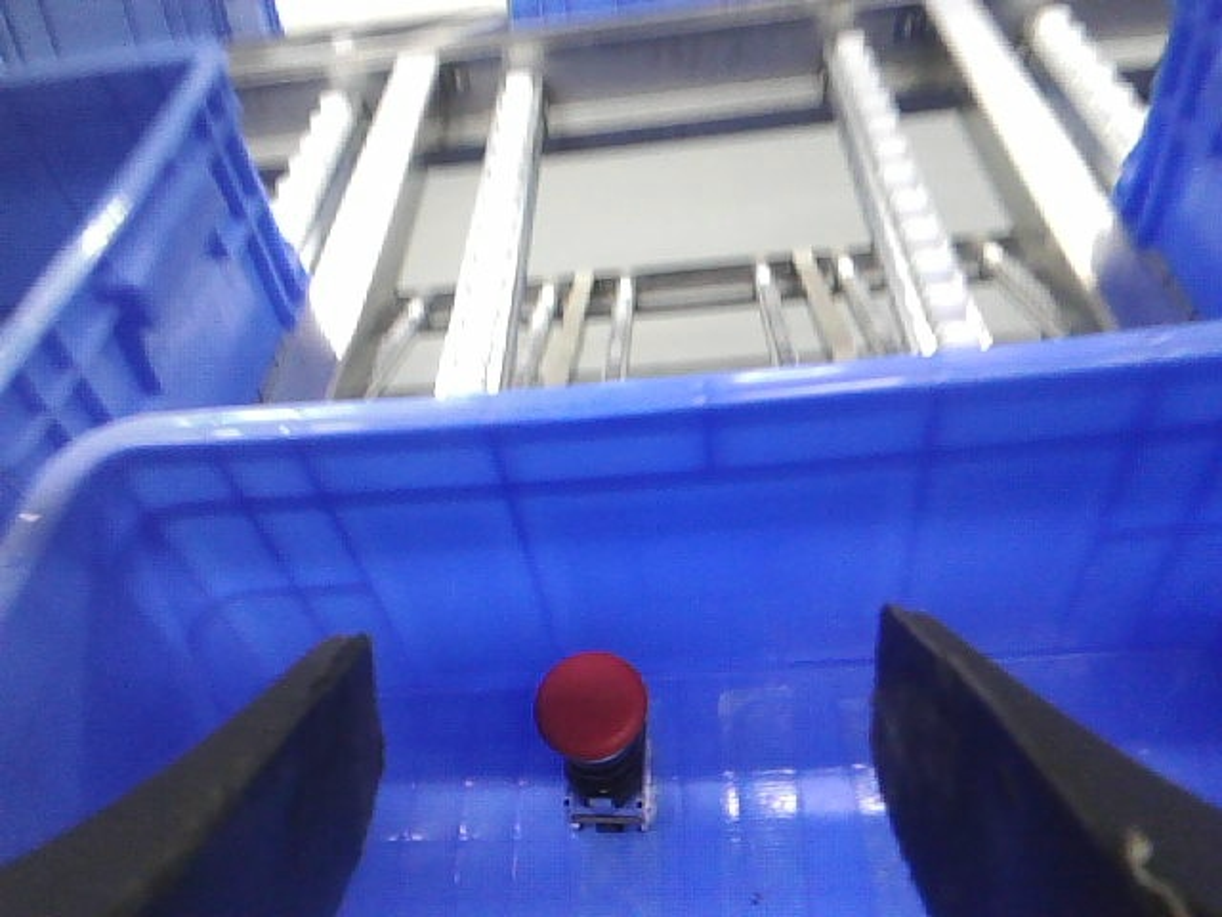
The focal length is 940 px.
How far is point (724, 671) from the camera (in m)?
0.40
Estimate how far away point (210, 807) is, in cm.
7.7
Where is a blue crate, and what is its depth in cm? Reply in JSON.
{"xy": [155, 281], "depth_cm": 44.4}
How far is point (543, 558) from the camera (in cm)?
34.8
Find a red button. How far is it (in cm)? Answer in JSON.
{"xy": [592, 702], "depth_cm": 32.0}
